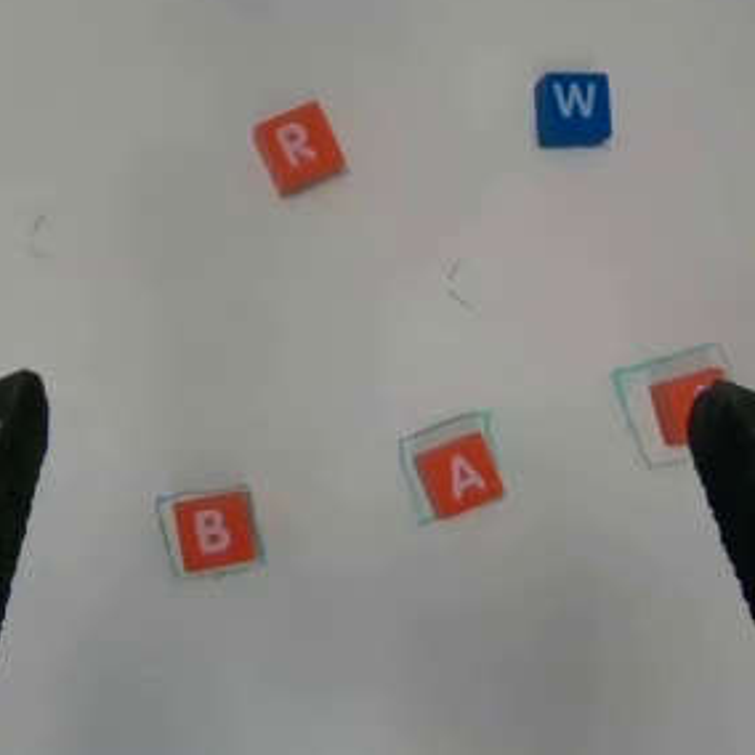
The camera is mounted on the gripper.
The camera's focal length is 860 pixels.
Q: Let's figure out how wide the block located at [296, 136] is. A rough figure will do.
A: 3 cm.
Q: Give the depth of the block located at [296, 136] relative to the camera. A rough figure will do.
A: 37 cm.
